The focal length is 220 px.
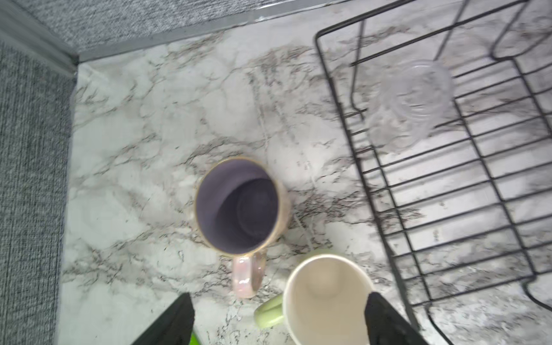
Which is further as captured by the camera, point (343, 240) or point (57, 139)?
point (57, 139)

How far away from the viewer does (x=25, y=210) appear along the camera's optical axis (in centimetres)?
36.7

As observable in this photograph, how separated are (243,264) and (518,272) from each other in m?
0.32

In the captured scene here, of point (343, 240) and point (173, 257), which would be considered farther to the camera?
point (173, 257)

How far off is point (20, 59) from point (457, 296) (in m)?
0.76

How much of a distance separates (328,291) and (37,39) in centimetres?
62.9

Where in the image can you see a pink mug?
[237, 205]

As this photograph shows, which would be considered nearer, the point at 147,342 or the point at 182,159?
the point at 147,342

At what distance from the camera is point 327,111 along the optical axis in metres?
0.32

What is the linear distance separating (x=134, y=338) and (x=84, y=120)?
352 millimetres

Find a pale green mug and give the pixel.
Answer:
(326, 306)

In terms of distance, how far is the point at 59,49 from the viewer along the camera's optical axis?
0.43 m

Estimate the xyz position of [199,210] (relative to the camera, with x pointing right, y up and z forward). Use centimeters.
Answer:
(-7.3, -3.4, 20.7)

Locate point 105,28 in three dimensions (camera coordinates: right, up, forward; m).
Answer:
(-0.315, 0.248, 0.413)

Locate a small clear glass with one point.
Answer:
(410, 103)

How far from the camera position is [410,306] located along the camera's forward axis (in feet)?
0.52

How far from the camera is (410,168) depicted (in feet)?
0.95

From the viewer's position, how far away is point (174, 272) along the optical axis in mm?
314

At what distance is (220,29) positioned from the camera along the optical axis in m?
0.39

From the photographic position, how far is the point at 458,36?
0.32 metres
